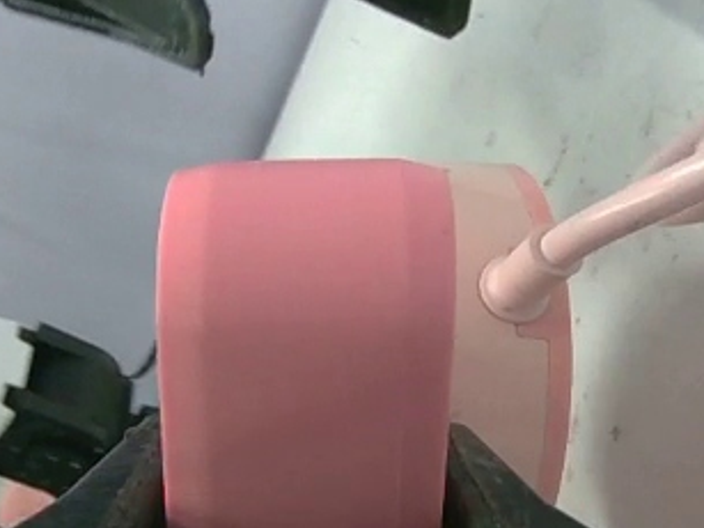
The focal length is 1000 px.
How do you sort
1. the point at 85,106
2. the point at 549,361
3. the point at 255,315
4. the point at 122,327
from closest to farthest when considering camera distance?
the point at 255,315, the point at 549,361, the point at 85,106, the point at 122,327

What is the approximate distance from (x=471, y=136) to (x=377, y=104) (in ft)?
0.488

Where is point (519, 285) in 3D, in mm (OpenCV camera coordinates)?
(34, 5, 203)

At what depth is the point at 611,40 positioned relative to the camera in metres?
0.350

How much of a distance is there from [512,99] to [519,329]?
22.2 cm

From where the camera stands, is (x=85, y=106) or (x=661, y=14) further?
(x=85, y=106)

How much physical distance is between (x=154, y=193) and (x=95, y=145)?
0.209 feet

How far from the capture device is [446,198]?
10.3cm

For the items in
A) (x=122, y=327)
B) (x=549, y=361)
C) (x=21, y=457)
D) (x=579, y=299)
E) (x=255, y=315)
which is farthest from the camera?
(x=122, y=327)

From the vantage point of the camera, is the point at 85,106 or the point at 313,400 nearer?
the point at 313,400

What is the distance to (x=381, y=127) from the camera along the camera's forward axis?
552 millimetres

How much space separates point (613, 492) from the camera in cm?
27.5

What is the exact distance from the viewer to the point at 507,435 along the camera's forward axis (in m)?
0.203

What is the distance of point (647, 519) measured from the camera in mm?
259

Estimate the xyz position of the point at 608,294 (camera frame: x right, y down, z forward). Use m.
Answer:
(0.078, 0.010, 0.305)

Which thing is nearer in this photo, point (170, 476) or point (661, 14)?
point (170, 476)

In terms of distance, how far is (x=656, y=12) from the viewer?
326 millimetres

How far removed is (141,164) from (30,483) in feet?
1.099

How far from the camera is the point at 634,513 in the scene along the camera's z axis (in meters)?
0.265

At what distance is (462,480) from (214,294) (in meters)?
0.036

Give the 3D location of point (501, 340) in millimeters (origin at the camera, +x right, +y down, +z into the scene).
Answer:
(31, 16, 205)

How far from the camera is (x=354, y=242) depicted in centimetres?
9.9

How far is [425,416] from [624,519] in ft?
0.618
